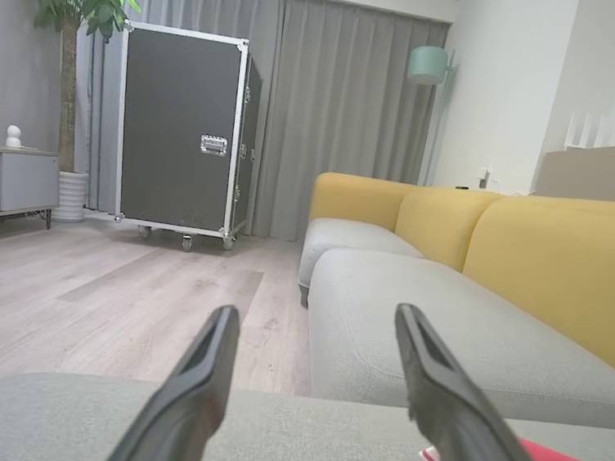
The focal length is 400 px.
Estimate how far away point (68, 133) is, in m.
2.77
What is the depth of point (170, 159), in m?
2.43
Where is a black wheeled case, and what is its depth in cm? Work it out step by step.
Pixel: (182, 129)
Edges: (178, 232), (188, 30)
Size in pixels = sqrt((188 - 178)^2 + (232 - 30)^2) = 202 px
Physical size ≈ 117.0 cm
Distance from the camera = focal length * physical size / size in pixels = 400 * 117.0 / 202 = 231.7 cm
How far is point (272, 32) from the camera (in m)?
3.28
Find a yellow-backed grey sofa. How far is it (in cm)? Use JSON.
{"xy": [609, 284], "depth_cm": 87.9}
